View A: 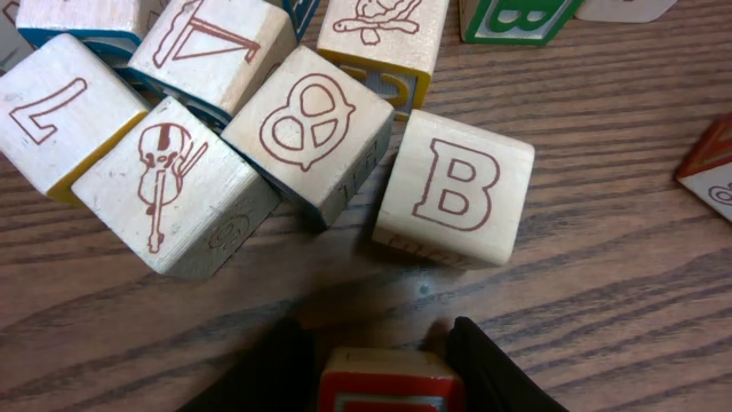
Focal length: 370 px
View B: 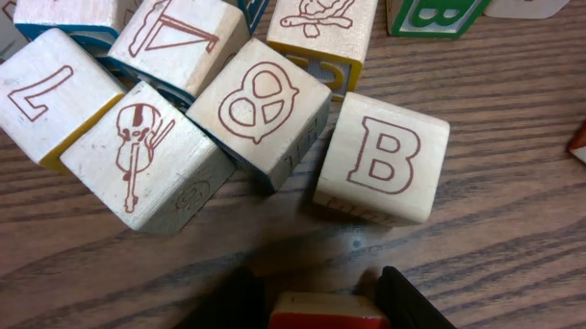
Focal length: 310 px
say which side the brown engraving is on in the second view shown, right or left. left
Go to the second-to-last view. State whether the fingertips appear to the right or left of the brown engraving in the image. right
